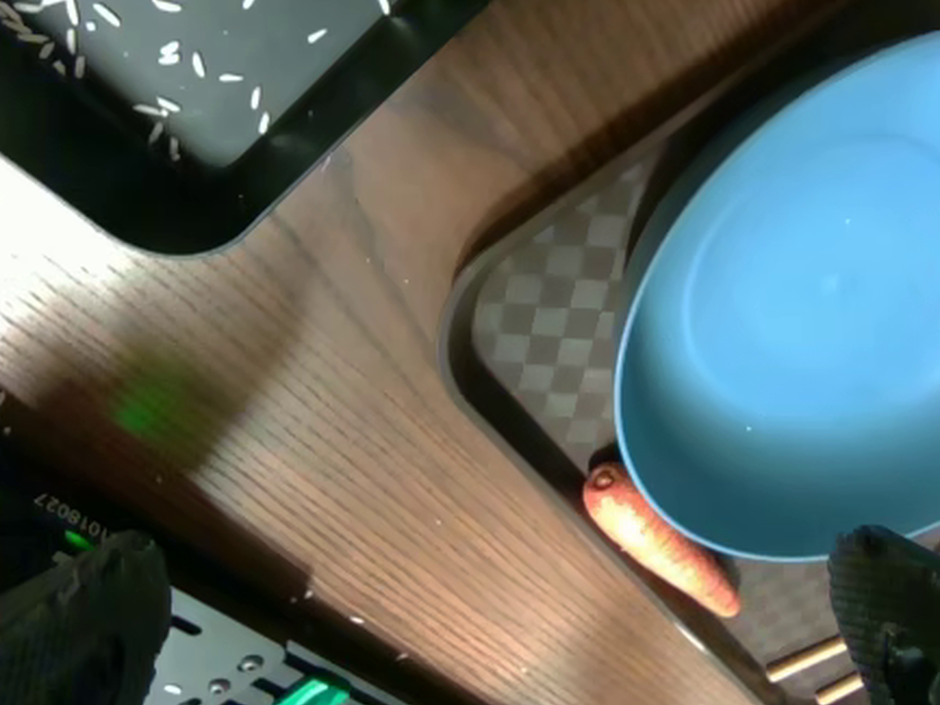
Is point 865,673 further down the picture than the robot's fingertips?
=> Yes
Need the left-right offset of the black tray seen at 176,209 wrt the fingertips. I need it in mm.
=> Left 88 mm
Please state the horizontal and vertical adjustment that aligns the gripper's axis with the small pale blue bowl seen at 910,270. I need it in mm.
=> Right 161 mm, down 30 mm
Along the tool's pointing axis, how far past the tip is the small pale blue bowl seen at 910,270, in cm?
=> About 18.1 cm
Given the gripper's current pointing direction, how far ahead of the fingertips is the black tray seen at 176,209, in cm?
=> About 12.0 cm
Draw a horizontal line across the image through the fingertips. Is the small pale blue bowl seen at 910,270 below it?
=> No
